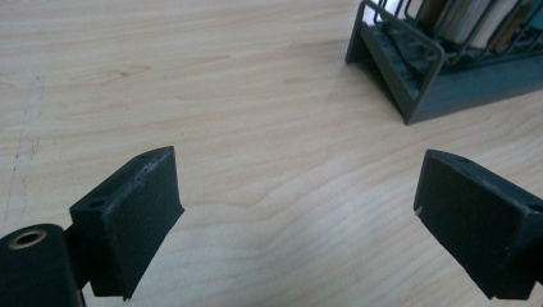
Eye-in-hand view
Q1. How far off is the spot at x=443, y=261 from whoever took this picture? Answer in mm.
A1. It's about 147 mm away.

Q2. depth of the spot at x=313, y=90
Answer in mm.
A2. The spot at x=313, y=90 sits about 239 mm away.

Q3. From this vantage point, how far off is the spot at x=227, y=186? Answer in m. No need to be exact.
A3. Approximately 0.17 m.

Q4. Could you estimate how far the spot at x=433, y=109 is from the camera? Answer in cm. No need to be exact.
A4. Its depth is about 22 cm.

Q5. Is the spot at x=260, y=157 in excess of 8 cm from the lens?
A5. yes

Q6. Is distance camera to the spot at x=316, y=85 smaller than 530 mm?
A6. yes

